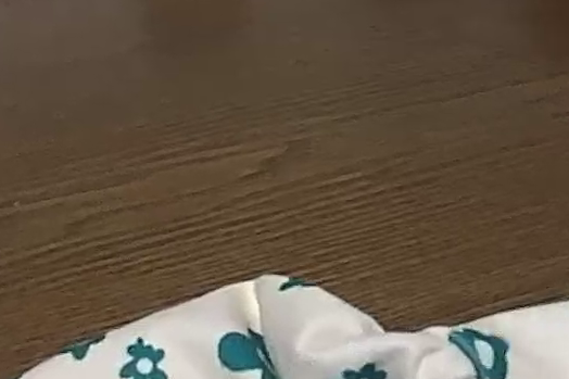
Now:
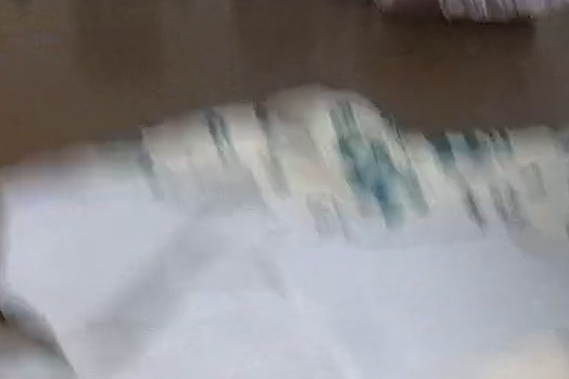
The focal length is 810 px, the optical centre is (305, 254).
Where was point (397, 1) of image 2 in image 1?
out of view
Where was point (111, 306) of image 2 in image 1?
out of view
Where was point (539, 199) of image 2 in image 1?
out of view
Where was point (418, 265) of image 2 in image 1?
out of view
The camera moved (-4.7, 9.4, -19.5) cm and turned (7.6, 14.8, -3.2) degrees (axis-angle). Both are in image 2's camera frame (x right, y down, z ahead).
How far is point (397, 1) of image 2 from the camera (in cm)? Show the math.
In image 1: out of view, so can't triangulate
Estimated depth ≈ 62.8 cm
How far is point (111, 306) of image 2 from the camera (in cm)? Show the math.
In image 1: out of view, so can't triangulate
Estimated depth ≈ 25.9 cm
